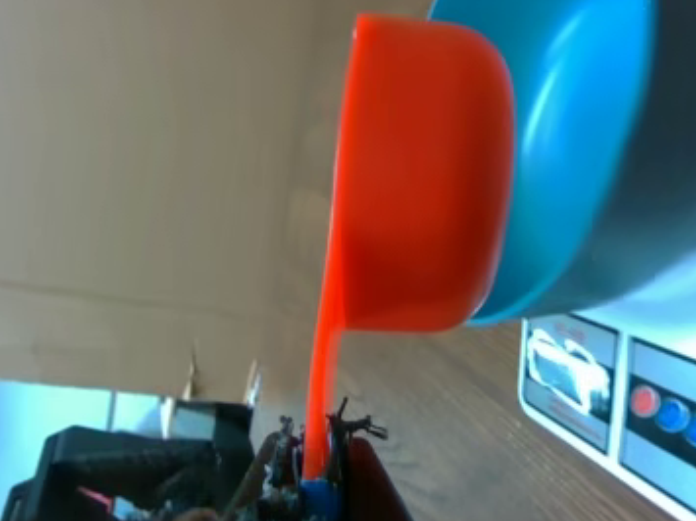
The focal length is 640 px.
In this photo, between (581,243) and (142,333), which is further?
(142,333)

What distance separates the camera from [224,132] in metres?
0.98

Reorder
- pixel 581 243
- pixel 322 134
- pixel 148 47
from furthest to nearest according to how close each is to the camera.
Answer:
1. pixel 148 47
2. pixel 322 134
3. pixel 581 243

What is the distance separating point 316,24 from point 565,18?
2.463 ft

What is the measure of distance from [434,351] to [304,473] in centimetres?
40.5

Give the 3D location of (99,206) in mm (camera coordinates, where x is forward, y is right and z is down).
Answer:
(954, -377, -82)

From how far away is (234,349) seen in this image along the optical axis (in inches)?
41.92

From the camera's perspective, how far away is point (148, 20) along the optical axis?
35.62 inches

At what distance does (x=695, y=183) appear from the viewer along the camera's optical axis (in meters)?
0.19

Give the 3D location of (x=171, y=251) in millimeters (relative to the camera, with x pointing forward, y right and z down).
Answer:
(1000, -279, -14)

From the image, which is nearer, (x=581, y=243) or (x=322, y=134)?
(x=581, y=243)

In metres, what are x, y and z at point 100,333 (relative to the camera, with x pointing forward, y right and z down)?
(1.005, -0.391, 0.116)

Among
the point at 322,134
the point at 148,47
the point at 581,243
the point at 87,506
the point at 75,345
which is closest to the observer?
the point at 581,243

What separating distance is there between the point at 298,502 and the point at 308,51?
98.4cm

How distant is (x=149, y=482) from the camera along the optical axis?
317mm

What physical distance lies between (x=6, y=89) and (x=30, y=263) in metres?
0.26

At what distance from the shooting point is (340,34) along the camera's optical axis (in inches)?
33.16

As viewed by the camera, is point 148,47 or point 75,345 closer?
point 148,47

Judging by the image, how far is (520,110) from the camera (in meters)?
0.32

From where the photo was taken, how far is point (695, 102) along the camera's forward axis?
0.18 meters

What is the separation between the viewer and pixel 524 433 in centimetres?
36.2

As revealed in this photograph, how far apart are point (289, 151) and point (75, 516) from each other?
0.77 meters

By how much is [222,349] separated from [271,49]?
1.607 feet
